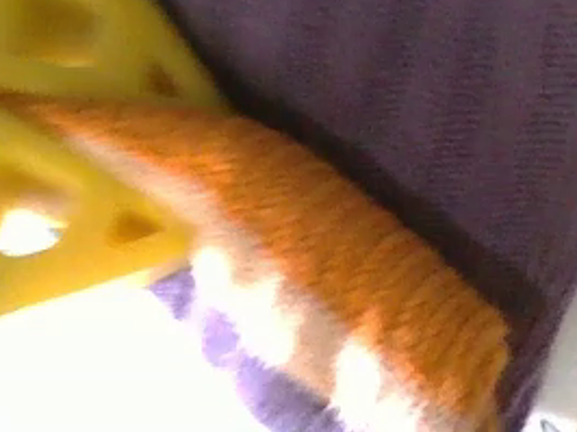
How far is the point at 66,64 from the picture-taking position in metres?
0.108

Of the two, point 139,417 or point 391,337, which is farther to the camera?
point 139,417

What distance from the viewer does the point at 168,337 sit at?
0.551 feet

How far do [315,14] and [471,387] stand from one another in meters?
0.051

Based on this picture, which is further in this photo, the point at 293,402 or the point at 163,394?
the point at 163,394

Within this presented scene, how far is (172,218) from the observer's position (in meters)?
0.110

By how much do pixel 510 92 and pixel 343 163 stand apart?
0.025m

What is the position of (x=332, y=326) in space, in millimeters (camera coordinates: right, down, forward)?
(5, 13, 100)

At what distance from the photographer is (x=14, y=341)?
202mm

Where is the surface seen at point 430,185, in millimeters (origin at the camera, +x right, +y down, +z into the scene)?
(19, -4, 109)

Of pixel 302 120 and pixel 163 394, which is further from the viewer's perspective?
pixel 163 394

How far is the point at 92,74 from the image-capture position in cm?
10.9

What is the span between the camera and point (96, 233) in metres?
0.108

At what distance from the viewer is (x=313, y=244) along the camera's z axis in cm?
10.1

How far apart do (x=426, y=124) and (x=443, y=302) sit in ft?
0.079

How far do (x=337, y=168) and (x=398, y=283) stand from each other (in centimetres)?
2.1

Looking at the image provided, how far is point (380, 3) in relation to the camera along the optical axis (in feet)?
0.352

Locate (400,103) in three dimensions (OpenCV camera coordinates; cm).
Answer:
(1.5, -1.5, 10.9)

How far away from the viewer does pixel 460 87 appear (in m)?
0.104

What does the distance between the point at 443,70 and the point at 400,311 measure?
0.031 metres

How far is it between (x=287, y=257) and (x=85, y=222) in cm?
2.6
